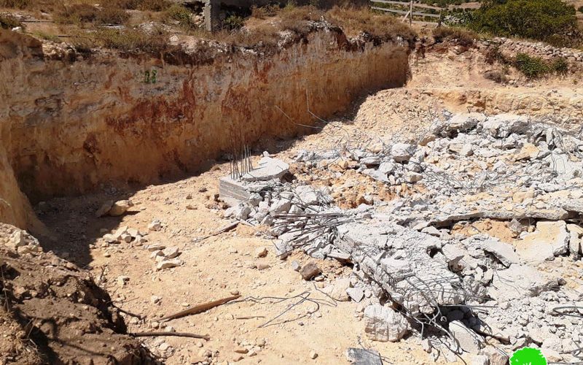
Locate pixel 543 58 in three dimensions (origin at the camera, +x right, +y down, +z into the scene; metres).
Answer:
(8.03, -3.96, 14.79)

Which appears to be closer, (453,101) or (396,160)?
(396,160)

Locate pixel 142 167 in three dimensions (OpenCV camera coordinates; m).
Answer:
(-3.25, -0.33, 10.11)

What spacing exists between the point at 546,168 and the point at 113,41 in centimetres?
952

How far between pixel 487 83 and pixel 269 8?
728 cm

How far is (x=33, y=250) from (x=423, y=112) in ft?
37.8

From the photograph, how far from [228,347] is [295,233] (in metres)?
2.68

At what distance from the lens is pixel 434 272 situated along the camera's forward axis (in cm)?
602

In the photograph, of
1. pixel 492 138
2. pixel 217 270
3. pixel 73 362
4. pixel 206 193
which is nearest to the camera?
pixel 73 362

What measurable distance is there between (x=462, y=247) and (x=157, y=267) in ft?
15.2

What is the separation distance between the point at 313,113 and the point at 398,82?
3.90m

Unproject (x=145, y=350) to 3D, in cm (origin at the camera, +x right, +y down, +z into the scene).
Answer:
(-141, 161, 446)

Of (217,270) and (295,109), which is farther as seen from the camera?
(295,109)

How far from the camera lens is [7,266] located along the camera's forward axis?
151 inches

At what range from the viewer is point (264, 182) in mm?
9328

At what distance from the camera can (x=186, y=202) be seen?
365 inches

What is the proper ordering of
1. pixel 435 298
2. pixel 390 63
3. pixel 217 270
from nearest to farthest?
pixel 435 298 → pixel 217 270 → pixel 390 63

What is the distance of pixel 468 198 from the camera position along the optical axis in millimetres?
8812

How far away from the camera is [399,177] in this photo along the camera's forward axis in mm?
10031

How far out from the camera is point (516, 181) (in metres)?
9.56

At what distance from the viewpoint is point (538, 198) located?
8258mm

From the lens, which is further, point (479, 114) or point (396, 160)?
point (479, 114)

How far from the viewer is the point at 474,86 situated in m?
14.5
